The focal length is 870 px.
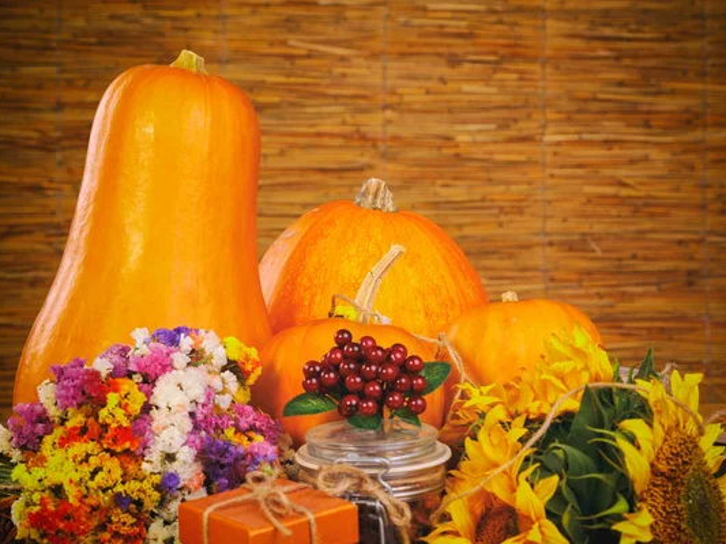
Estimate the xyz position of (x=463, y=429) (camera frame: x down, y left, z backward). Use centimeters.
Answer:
(17, -11, -92)

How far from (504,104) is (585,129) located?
0.34 metres

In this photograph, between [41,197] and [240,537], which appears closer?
[240,537]

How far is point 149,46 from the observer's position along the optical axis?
126 inches

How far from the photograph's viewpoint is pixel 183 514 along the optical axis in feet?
2.14

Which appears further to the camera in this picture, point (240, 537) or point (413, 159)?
point (413, 159)

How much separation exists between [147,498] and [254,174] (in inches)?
20.2

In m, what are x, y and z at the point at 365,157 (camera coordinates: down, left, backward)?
(-0.44, -0.01, -3.29)

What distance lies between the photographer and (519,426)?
0.74 metres

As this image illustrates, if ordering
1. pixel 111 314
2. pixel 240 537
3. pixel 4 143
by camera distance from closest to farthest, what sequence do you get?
pixel 240 537 → pixel 111 314 → pixel 4 143

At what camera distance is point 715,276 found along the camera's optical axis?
11.3 ft

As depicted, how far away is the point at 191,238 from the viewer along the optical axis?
1065 millimetres

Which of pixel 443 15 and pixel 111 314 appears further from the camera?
pixel 443 15

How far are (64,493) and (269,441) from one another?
205 mm

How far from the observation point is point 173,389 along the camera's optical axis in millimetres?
809

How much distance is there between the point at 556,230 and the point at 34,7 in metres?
2.11

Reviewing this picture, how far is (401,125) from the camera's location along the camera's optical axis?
3309mm

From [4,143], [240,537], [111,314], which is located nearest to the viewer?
[240,537]

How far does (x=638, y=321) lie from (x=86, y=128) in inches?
87.2

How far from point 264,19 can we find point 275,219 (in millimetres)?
740

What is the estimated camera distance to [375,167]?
10.8 ft

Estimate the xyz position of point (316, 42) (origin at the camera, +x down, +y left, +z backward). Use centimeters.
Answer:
(-85, 17, -324)

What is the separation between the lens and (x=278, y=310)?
128cm
